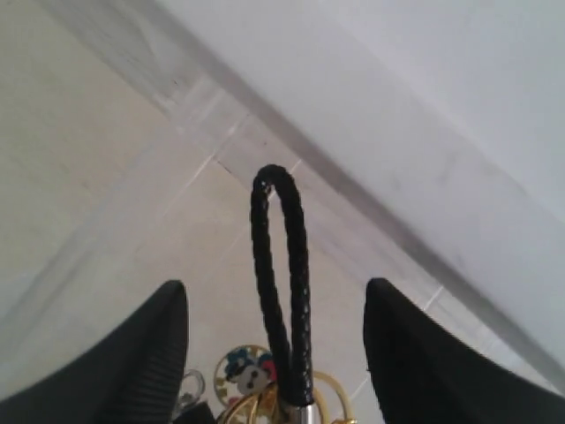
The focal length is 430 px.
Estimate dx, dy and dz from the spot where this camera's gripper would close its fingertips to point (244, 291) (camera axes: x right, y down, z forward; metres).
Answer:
(-0.026, 0.037, 0.191)

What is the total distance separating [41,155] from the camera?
0.302 meters

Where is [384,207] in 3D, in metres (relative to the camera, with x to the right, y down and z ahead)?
(0.018, 0.002, 0.077)

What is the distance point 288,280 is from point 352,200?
0.236 meters

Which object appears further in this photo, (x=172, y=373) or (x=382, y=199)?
(x=172, y=373)

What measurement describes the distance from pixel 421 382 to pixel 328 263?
0.239 m

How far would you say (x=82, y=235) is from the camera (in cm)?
30.2

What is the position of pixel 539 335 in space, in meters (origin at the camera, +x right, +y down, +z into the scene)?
(0.046, 0.025, 0.077)

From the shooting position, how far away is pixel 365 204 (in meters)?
0.083

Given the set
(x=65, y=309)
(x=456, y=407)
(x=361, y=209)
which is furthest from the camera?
(x=65, y=309)

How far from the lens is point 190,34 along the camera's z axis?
78mm

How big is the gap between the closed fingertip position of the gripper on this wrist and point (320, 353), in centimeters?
21.2

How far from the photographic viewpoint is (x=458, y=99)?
0.277 feet

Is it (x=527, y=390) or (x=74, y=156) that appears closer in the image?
(x=527, y=390)

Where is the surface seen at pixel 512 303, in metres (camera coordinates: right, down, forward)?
(0.041, 0.019, 0.077)

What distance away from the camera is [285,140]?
0.086 m

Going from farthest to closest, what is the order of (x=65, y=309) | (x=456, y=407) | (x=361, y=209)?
(x=65, y=309) > (x=361, y=209) > (x=456, y=407)

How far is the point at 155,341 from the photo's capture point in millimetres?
87

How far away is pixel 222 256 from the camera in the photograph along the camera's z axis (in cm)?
31.1

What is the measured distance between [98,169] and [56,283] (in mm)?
83

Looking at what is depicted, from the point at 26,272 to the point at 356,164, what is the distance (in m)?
0.293

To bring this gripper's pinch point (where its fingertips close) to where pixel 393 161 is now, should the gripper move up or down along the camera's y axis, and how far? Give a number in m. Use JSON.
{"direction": "up", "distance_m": 0.038}

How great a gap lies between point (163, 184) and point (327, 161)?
0.248 metres

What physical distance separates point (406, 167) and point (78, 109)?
287 millimetres

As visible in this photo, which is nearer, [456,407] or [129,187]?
[456,407]

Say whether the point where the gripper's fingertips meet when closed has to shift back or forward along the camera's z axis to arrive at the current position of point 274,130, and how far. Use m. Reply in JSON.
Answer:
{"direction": "back", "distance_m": 0.033}

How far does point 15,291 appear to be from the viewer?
29.6 cm
